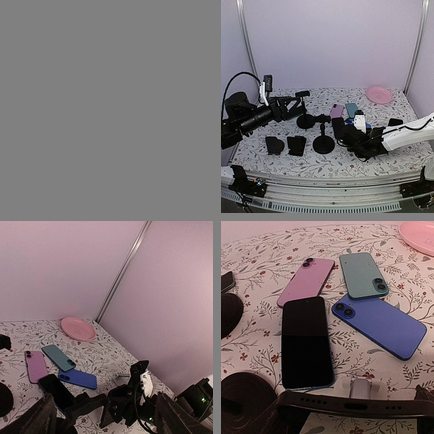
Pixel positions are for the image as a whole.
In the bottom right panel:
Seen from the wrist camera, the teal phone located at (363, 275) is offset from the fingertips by 2 centimetres to the right.
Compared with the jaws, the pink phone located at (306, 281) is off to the left.
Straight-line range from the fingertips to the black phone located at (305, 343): 16 centimetres.
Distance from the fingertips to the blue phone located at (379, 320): 18 centimetres.
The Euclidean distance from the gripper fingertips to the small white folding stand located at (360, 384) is 8 centimetres.
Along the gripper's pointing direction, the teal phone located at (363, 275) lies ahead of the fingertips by 25 centimetres.
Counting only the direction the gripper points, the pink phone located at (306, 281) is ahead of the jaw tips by 25 centimetres.
